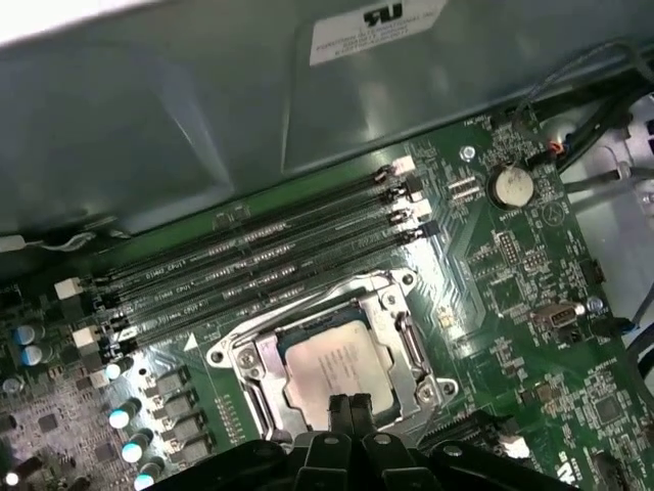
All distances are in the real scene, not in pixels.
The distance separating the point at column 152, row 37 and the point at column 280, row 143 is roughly 0.076 meters.
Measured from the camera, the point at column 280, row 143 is 0.138 meters away.
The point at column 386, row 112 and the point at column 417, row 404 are 0.129 meters apart.
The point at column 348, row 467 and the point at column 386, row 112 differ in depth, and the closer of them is the point at column 348, row 467.
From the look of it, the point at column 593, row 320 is 0.207 meters from the camera.
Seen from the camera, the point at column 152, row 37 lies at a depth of 0.063 meters.
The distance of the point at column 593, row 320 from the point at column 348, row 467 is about 0.178 meters.
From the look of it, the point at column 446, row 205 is 0.200 meters from the camera.
